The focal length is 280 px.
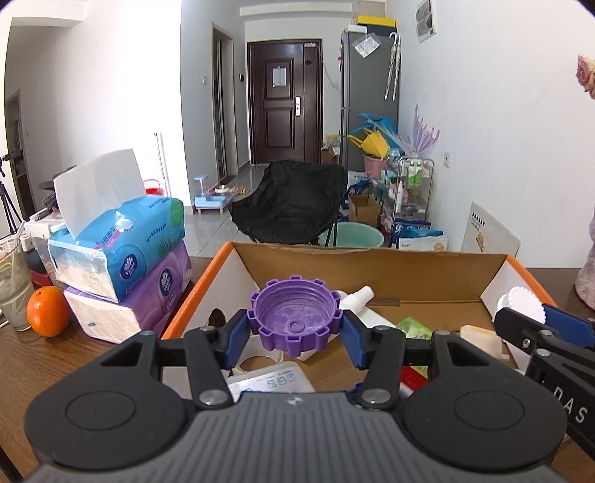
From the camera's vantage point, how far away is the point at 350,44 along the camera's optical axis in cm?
204.0

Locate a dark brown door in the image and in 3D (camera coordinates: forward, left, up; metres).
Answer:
(284, 100), at (3.822, 0.176, 2.251)

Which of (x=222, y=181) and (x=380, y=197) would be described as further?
(x=222, y=181)

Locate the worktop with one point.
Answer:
(67, 356)

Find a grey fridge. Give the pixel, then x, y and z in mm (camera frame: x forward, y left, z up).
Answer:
[368,100], at (2302, -681, 1394)

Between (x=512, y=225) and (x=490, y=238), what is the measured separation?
0.485 feet

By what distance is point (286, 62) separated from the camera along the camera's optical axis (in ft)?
11.570

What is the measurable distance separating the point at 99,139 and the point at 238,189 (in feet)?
5.415

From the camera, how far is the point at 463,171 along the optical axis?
1204 millimetres

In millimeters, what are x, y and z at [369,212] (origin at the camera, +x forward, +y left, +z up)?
(1909, -517, 252)

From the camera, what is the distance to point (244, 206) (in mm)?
1376

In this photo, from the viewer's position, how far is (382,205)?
1957mm

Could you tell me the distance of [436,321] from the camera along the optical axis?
264mm

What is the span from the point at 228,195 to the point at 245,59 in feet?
8.449

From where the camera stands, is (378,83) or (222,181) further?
(222,181)

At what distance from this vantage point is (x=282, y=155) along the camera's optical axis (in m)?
4.246

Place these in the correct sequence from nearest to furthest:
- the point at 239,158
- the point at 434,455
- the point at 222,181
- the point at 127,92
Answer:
the point at 434,455 → the point at 127,92 → the point at 222,181 → the point at 239,158

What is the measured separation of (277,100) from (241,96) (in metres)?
0.551

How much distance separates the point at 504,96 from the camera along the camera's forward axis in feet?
2.464

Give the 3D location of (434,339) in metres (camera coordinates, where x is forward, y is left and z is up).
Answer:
(0.087, -0.050, -0.033)
